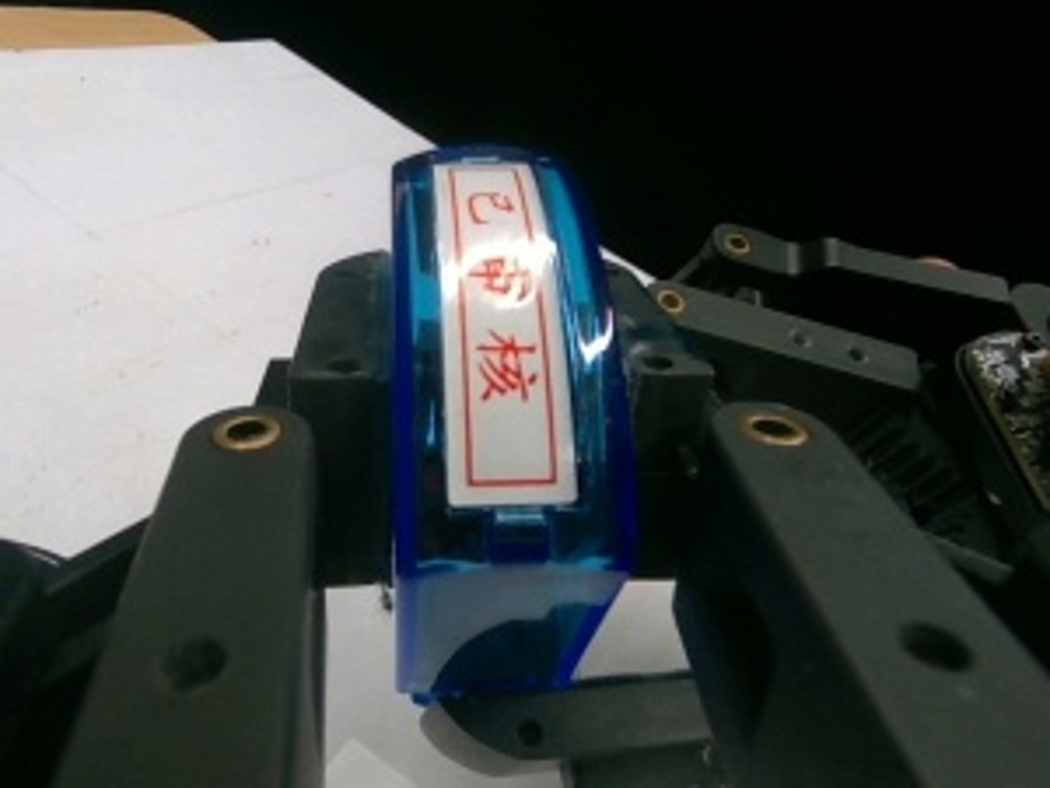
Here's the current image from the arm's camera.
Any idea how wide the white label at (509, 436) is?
0.013 metres
